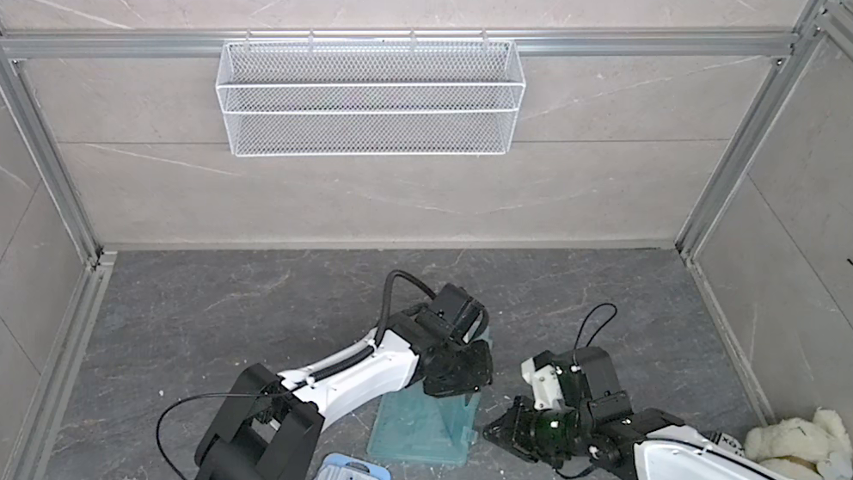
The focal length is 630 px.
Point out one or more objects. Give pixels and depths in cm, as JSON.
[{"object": "white wire mesh basket", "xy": [411, 107], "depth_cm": 90.1}]
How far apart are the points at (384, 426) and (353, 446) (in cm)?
5.7
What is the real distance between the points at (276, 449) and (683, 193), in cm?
99.1
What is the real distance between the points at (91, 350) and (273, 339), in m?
0.314
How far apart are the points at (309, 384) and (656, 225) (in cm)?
94.2
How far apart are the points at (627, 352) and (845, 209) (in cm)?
36.8
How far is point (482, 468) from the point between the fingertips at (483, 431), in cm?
8.1
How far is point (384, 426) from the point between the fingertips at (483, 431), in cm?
15.8
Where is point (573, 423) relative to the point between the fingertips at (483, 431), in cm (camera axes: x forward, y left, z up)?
-14.4, -7.9, 3.9
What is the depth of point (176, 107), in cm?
103.9
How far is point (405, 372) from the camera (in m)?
0.709
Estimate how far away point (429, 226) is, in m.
1.239
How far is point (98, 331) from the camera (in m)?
1.112
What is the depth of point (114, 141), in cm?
109.0
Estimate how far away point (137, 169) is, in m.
1.139
